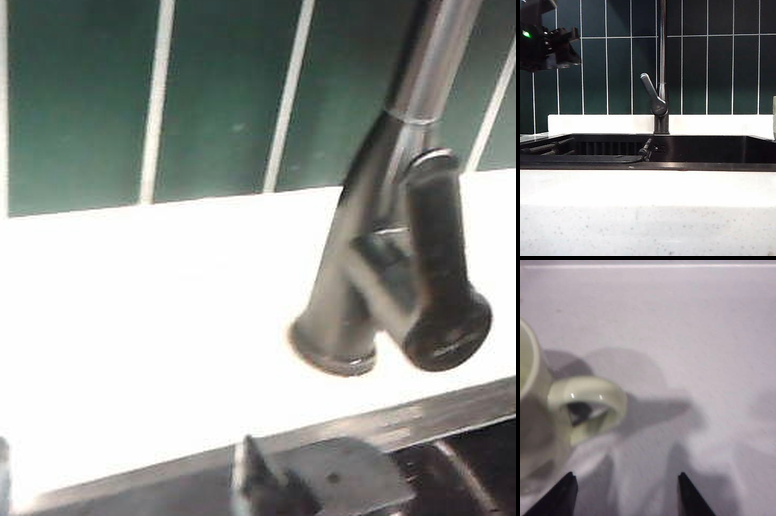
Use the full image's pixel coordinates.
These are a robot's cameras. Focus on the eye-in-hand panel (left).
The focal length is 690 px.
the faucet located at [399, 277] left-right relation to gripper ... right
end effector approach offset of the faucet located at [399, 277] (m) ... 0.183
